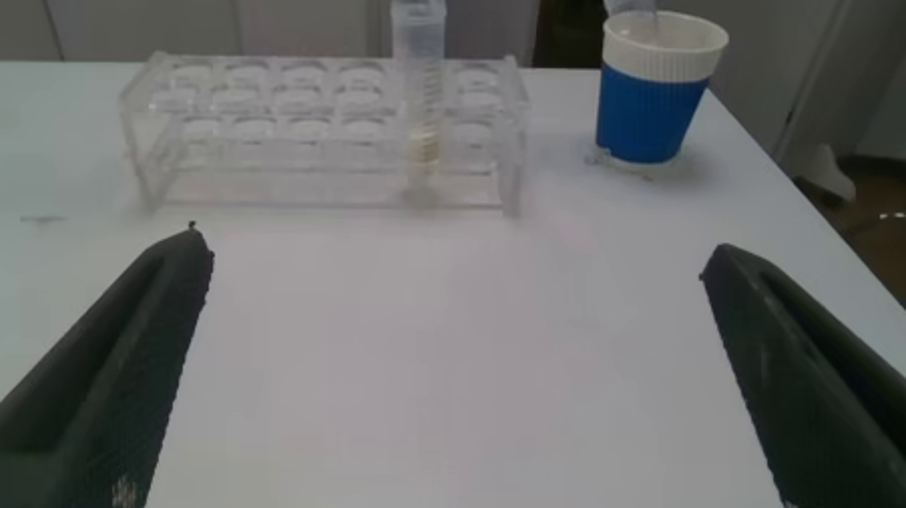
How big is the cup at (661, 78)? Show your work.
Actual size ≈ 10.0 cm
Opposite edges: (654, 163), (668, 13)
Size in the image = √((668 − 654)² + (163 − 13)²) = 151 px
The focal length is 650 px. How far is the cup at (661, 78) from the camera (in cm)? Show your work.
Depth = focal length × actual size / size in the image = 650 × 10.0 / 151 = 43.0 cm
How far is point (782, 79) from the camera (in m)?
1.480
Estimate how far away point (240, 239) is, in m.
0.390
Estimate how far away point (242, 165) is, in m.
0.429
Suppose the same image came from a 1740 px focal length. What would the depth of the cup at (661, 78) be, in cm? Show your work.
Depth = focal length × actual size / size in the image = 1740 × 10.0 / 151 = 115.2 cm
